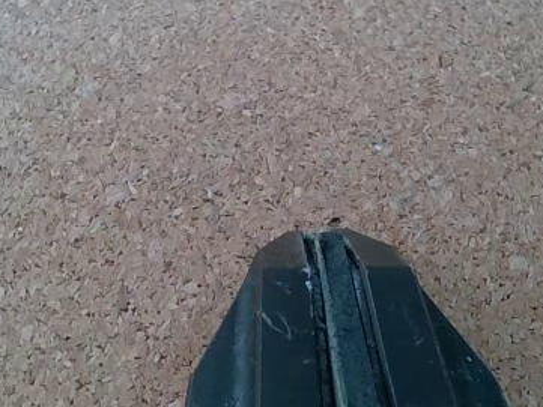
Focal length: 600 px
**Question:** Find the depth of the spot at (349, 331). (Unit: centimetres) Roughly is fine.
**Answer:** Approximately 7 cm.

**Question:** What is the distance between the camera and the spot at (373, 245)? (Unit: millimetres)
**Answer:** Approximately 91 mm.

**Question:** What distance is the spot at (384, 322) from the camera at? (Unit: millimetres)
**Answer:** Approximately 70 mm.

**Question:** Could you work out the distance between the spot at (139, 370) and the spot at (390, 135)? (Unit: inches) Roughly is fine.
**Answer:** Approximately 3 in.

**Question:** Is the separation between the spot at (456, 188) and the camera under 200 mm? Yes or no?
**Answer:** Yes.

